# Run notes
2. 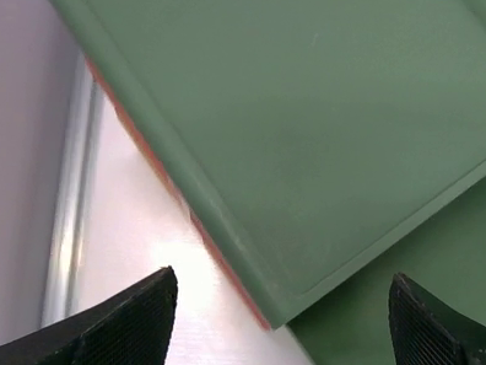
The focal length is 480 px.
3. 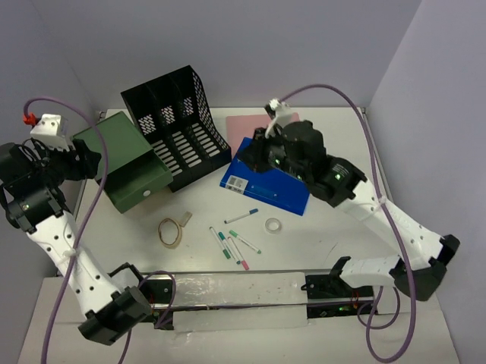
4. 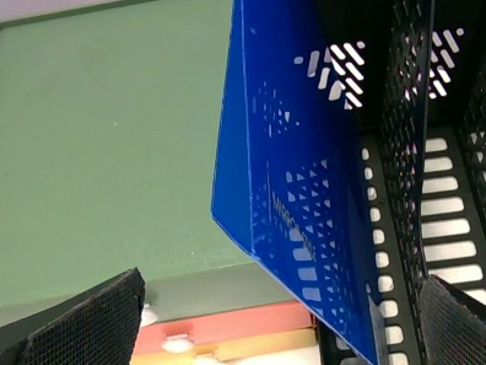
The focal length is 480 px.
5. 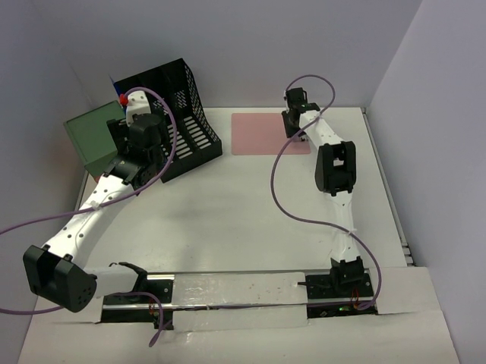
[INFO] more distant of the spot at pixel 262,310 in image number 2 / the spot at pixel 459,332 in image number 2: the spot at pixel 262,310 in image number 2
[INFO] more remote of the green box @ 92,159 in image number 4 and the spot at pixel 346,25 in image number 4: the spot at pixel 346,25 in image number 4
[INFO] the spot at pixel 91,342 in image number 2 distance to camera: 3.7 inches
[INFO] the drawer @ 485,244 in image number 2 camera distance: 10.8 inches
